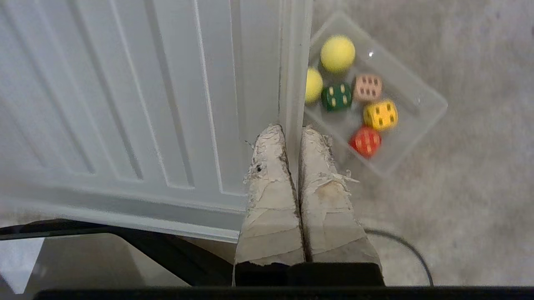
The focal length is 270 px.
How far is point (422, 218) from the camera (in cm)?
55.3
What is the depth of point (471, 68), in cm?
54.0
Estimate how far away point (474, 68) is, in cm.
54.0
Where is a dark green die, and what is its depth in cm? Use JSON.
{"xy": [336, 96], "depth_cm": 50.3}
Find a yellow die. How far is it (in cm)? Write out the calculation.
Position in the image: (380, 115)
Edges: (363, 119), (397, 112)
Span in the image = sqrt((397 - 363)^2 + (119 - 112)^2) = 35 px
True span: about 6.4 cm
Distance from the camera = focal length * true span / span in the image = 270 * 6.4 / 35 = 49.4 cm
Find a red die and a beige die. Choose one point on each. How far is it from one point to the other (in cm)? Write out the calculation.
Red die: at (365, 141), depth: about 50.5 cm
Beige die: at (368, 88), depth: about 50.1 cm
Offset across the image: about 10.0 cm
Depth offset = 50.5 - 50.1 = 0.4 cm
Total distance = sqrt(offset across the image^2 + depth offset^2) = sqrt(10.0^2 + 0.4^2) = 10.0 cm
